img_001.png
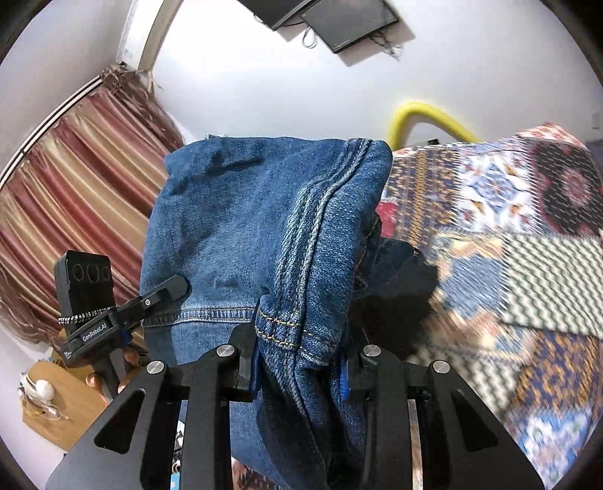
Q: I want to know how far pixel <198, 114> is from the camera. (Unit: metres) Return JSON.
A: {"value_m": 1.64}
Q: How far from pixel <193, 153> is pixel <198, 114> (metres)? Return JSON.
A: {"value_m": 1.98}
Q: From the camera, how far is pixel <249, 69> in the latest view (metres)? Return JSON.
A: {"value_m": 1.14}
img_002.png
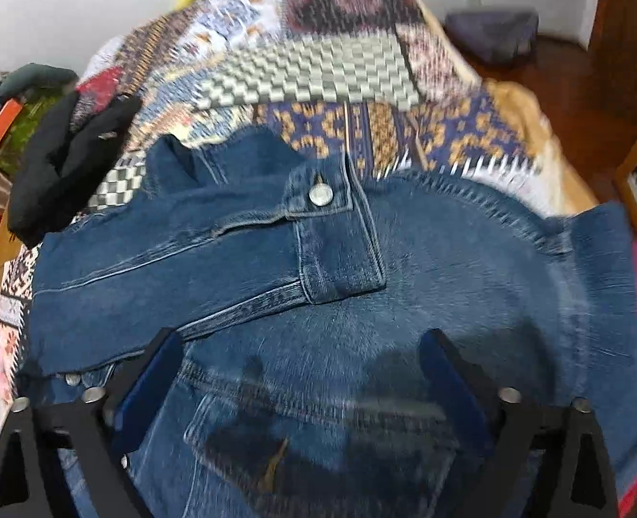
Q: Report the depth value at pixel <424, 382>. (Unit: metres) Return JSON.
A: {"value_m": 0.11}
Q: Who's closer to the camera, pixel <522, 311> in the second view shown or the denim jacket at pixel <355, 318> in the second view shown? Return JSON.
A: {"value": "pixel <522, 311> in the second view shown"}
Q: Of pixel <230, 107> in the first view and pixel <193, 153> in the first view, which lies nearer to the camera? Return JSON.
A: {"value": "pixel <193, 153> in the first view"}
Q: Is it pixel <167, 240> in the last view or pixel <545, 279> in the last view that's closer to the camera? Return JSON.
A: {"value": "pixel <545, 279> in the last view"}
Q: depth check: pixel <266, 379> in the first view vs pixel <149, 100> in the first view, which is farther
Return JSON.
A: {"value": "pixel <149, 100> in the first view"}
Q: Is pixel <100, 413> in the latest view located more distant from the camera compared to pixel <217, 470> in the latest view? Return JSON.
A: {"value": false}
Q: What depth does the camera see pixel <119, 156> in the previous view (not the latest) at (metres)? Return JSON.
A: {"value_m": 1.29}
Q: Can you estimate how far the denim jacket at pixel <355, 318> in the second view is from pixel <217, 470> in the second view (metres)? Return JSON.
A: {"value_m": 0.11}
